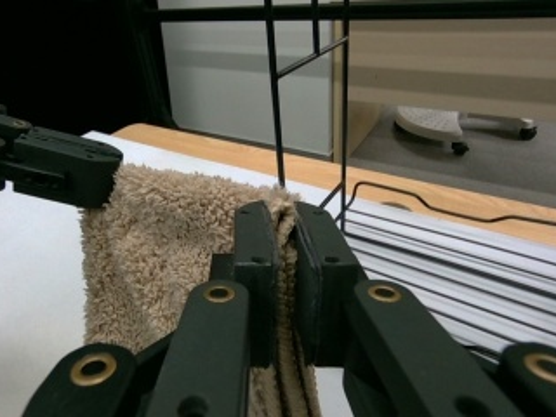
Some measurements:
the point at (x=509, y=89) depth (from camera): 125.1 centimeters
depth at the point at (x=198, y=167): 54.0 centimeters
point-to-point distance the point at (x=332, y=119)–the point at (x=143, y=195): 149.4 centimeters
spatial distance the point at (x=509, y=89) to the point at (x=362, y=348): 143.7 centimeters
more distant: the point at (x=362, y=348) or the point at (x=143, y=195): The point at (x=143, y=195)
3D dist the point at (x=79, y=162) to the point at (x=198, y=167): 39.6 centimeters
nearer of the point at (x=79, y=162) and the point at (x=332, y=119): The point at (x=79, y=162)
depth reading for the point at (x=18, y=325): 31.9 centimeters
